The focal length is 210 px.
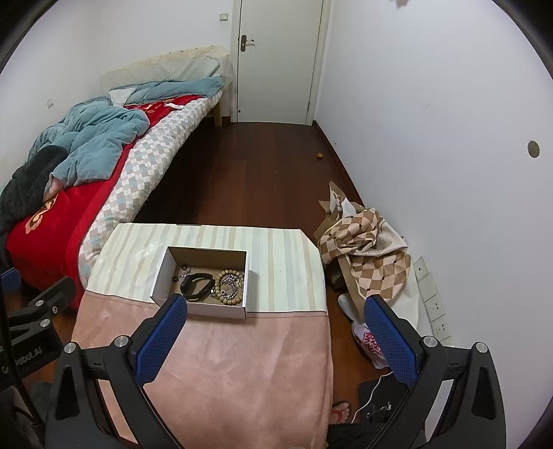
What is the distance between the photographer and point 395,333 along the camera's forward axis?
0.07 meters

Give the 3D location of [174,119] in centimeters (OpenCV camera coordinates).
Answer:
(-58.9, -66.9, 100.6)

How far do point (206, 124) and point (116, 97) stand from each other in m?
1.11

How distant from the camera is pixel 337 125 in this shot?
1.58 meters

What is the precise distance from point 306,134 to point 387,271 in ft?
5.89

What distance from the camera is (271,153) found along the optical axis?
1.71 m

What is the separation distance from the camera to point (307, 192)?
1.39m

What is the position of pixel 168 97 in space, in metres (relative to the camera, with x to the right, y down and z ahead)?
(-0.894, -1.145, 1.339)

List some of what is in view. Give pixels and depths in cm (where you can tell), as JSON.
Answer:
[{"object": "wooden bead bracelet", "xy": [221, 287]}, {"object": "small open white cardboard box", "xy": [162, 273], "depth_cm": 38.1}, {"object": "striped cloth", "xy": [283, 263], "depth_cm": 48.6}, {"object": "black band", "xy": [196, 285]}, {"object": "pink cloth", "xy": [221, 366], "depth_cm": 32.7}]

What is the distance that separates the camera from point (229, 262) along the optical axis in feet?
1.46

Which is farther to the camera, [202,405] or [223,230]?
[223,230]

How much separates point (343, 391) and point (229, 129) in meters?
2.33

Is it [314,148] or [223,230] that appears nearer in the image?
[223,230]

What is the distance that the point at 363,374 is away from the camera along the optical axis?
668 millimetres

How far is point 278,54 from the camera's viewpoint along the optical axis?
155.9 centimetres

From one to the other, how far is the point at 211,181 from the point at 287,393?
1345 mm

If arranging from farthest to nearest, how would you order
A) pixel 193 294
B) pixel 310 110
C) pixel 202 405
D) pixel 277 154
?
pixel 310 110 > pixel 277 154 > pixel 193 294 > pixel 202 405

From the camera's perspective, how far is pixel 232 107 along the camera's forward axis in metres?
2.01
